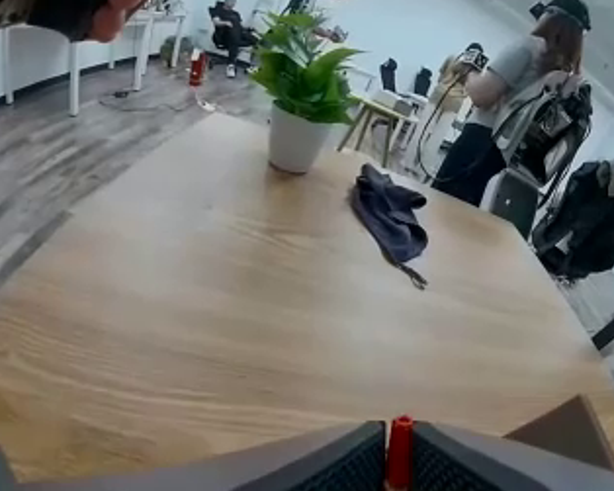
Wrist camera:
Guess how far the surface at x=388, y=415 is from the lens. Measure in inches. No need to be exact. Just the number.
8
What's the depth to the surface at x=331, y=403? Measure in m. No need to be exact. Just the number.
0.21
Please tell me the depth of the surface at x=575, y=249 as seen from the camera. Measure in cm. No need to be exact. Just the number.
126
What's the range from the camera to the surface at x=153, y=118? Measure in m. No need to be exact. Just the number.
2.55
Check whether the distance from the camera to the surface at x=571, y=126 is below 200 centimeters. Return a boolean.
true
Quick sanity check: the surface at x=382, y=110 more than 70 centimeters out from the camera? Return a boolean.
true
